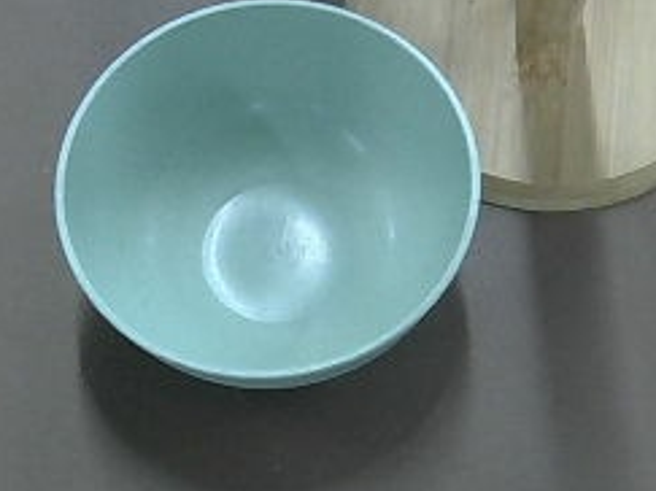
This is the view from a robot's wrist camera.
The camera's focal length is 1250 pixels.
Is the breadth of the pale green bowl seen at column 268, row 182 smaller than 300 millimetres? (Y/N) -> Y
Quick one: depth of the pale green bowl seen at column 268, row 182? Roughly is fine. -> 44 centimetres or so.
